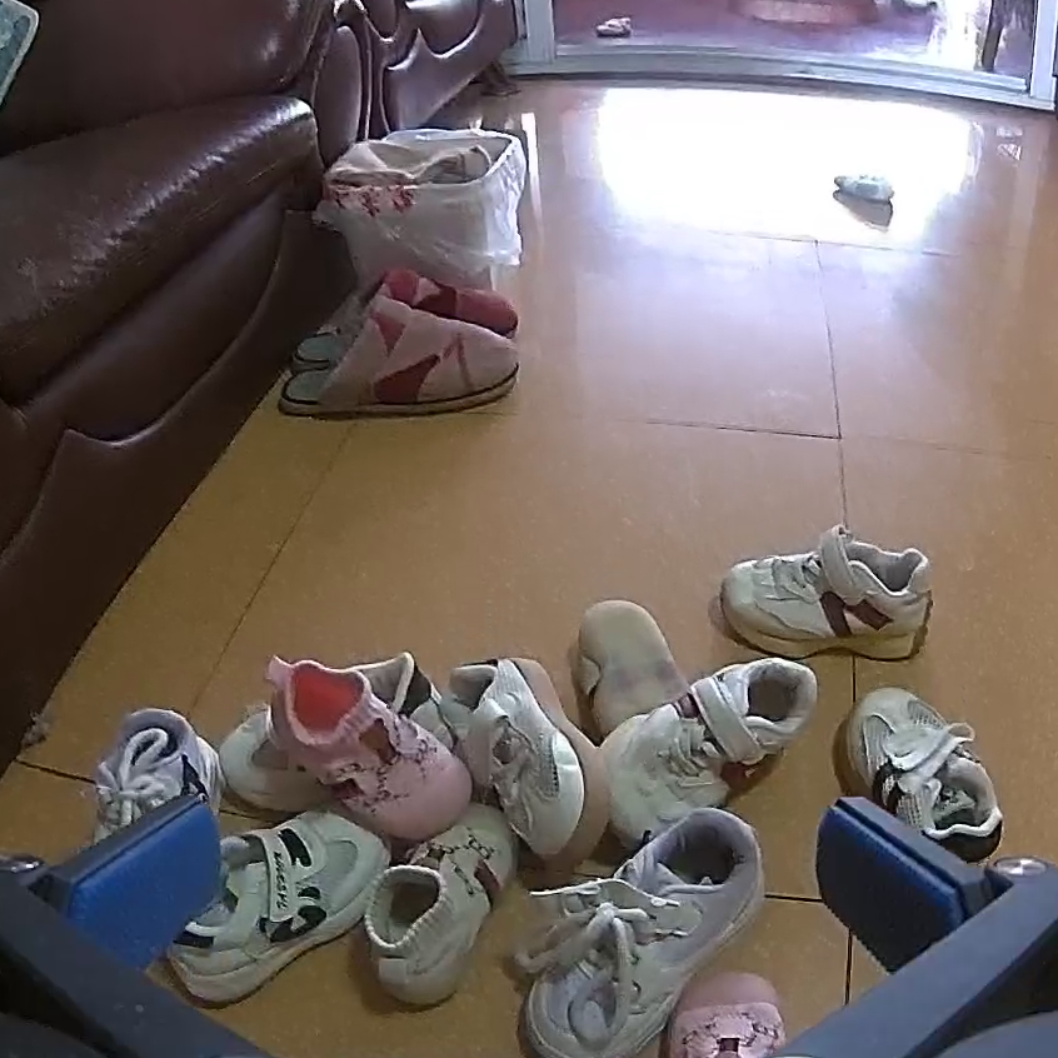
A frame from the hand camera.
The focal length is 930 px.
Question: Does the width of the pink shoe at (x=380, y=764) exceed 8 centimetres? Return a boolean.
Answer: false

